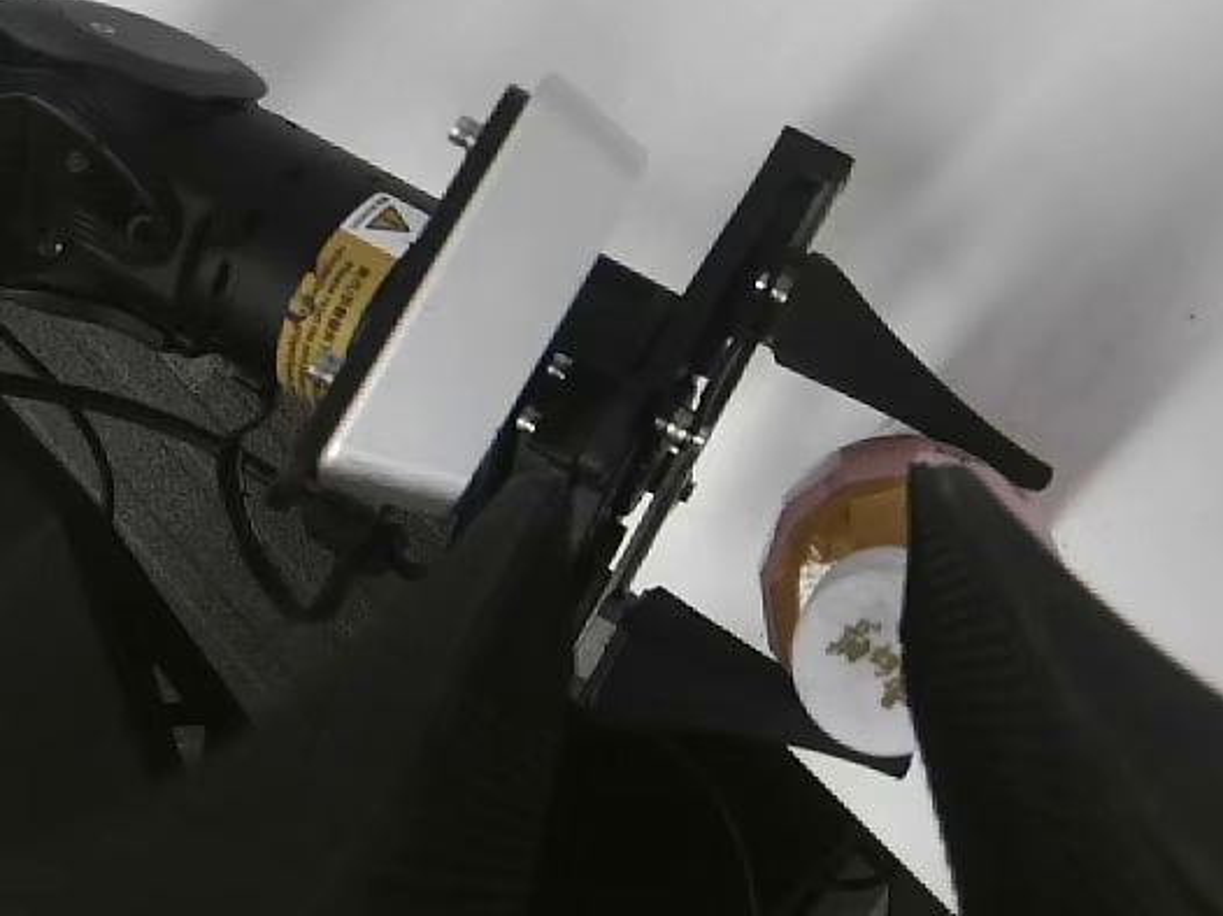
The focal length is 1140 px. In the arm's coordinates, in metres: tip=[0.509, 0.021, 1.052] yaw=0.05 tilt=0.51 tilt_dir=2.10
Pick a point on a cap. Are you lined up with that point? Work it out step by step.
Cap: pixel (859, 654)
Going straight down, the gripper lands at: (868, 453)
Gap right in the image ≈ 0.005 m
Gap up in the image ≈ -0.026 m
Image right, in the arm's axes = (cos(yaw), sin(yaw)) = (cos(0.05), sin(0.05)) = (0.999, 0.050)
Image up, in the arm's axes = (-sin(yaw), cos(yaw)) = (-0.050, 0.999)
Move = gap right · image right + gap up · image up = 0.005 · (0.999, 0.050) + (-0.026) · (-0.050, 0.999) = (0.006, -0.026) m
Target = tip + move = (0.509, 0.021) + (0.006, -0.026) = (0.515, -0.005) m
Length of the move = √(0.006² + (-0.026)²) = 0.027 m
Lined up (within 0.02 m)? 0.027 ≥ 0.02, so no
